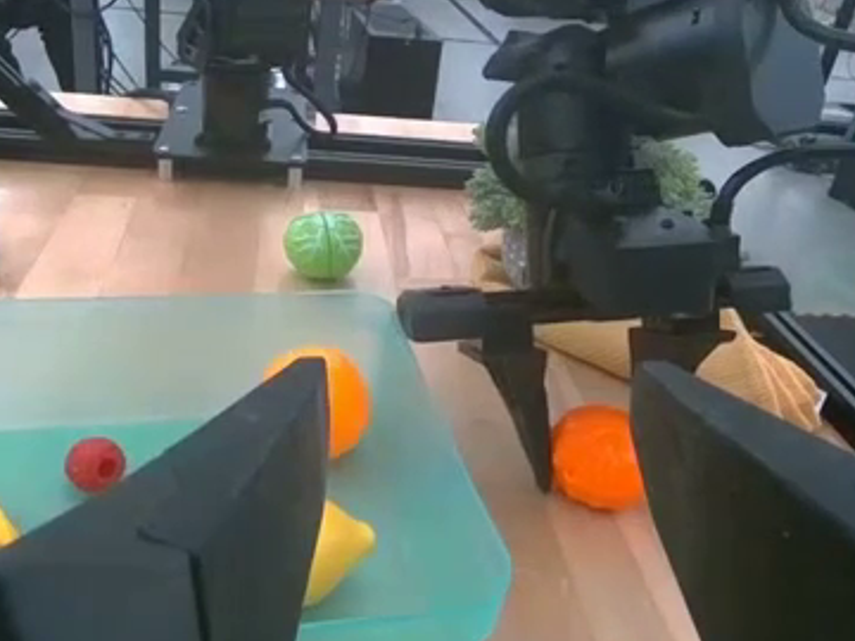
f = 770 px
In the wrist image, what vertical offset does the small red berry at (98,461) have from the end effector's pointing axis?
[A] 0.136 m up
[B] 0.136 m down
B
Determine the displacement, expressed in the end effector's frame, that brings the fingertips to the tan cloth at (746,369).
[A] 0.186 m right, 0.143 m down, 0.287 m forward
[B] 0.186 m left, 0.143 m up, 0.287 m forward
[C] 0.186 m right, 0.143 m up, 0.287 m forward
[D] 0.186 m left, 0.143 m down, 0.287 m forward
A
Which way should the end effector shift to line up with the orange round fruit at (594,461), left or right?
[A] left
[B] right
B
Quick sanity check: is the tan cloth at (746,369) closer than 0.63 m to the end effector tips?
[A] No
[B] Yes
B
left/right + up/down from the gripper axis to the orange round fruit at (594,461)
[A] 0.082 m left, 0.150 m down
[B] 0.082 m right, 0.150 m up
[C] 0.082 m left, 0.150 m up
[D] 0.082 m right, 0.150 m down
D
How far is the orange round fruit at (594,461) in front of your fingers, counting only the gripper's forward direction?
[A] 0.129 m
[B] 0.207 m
B
